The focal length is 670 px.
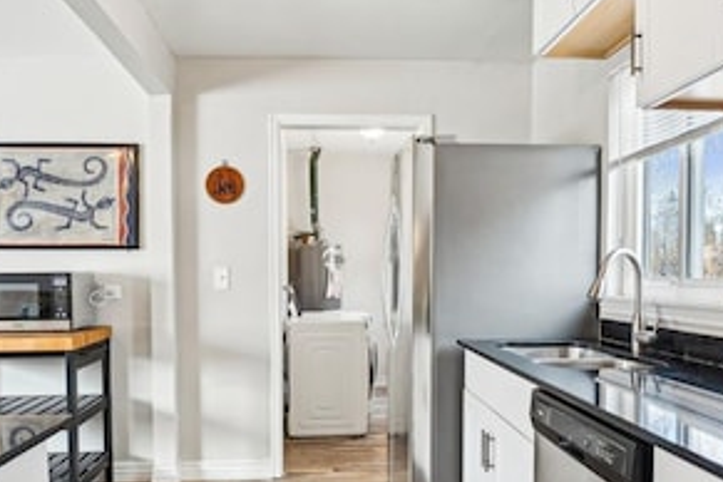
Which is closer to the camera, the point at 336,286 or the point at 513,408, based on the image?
the point at 513,408

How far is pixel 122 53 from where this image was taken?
294cm

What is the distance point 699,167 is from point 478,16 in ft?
4.14

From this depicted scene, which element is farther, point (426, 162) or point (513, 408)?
point (426, 162)

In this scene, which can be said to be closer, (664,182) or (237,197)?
(664,182)

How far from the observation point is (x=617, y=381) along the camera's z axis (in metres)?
1.87

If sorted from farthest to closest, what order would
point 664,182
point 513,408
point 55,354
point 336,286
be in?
point 336,286 → point 55,354 → point 664,182 → point 513,408

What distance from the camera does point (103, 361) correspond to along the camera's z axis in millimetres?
3587

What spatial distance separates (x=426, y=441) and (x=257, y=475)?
1.29 metres

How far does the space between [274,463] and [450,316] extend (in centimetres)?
156

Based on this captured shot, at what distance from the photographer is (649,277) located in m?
2.63

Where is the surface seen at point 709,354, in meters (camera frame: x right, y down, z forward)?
(1.05, 0.35, 2.01)

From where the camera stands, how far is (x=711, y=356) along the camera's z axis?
1.99 metres

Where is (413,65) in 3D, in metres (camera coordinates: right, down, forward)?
(0.29, -0.96, 3.84)

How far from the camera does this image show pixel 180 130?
374cm

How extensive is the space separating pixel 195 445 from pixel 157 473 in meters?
0.24

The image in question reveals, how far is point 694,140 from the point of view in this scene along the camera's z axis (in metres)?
2.37

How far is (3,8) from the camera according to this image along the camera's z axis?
3.01m

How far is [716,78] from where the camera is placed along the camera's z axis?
5.30 ft

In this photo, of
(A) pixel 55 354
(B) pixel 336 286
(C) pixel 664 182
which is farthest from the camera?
(B) pixel 336 286

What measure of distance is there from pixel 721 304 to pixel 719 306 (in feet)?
0.10

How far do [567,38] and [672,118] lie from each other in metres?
0.49

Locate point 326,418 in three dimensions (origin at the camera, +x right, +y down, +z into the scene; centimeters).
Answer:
(-25, 127, 469)
